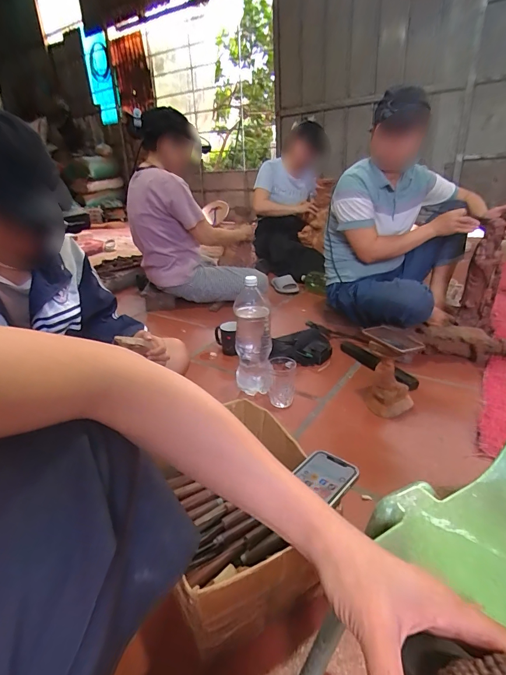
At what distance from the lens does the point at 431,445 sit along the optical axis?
2.786 ft

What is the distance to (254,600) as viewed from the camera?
0.45 metres

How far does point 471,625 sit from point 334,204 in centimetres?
131.4

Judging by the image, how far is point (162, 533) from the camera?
375mm

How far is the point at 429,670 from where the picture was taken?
251 mm

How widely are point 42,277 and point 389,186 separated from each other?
1.11 metres

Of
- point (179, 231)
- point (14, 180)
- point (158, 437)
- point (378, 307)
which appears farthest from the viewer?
point (179, 231)

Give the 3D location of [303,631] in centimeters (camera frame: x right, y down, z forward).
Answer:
(7.0, 40.9, 51.0)

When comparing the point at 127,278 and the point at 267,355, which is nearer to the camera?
the point at 267,355

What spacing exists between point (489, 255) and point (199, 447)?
4.082ft

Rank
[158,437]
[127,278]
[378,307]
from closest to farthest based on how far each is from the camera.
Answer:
[158,437]
[378,307]
[127,278]

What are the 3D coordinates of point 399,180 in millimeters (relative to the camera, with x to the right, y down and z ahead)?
(522, -557, 1307)

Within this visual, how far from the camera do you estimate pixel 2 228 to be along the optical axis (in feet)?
2.23

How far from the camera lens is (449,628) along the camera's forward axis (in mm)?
224

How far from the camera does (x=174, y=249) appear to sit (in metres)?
1.63

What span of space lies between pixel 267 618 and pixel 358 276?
1.14m

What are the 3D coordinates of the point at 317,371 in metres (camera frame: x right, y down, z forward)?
(0.202, 0.107, 1.151)

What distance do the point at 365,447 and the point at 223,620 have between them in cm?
53.2

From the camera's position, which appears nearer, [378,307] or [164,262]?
[378,307]

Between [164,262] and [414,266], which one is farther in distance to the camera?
[164,262]

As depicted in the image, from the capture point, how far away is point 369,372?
1122mm

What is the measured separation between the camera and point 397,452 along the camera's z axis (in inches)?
33.13

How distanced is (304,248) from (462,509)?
196.9 cm
